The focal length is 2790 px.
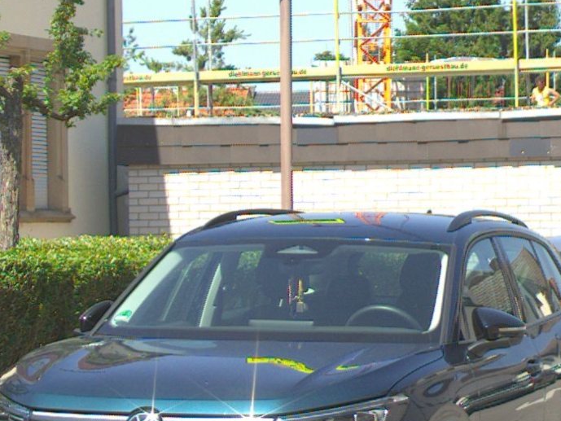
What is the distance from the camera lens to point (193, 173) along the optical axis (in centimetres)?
3264

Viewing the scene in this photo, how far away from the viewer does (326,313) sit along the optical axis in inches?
541

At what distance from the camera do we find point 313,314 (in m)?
11.7

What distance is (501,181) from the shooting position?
1234 inches

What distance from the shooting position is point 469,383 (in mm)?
11129

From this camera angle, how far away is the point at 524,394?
11.4 m

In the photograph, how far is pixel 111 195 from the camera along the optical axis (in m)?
33.3

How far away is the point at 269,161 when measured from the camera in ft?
106
